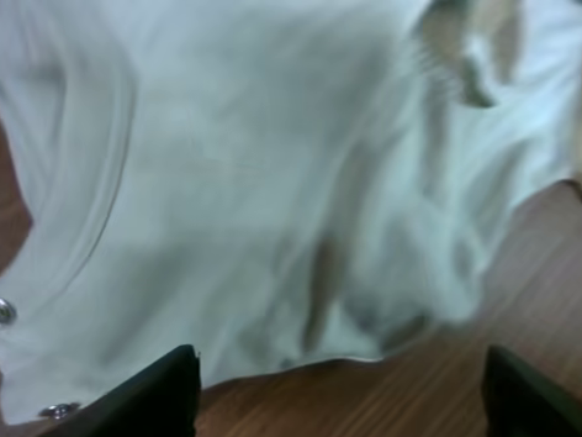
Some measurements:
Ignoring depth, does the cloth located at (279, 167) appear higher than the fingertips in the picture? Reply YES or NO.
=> YES
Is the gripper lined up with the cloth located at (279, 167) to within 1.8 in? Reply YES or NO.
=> YES
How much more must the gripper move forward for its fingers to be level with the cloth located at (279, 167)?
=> 0.08 m
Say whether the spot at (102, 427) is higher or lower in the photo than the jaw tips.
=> lower
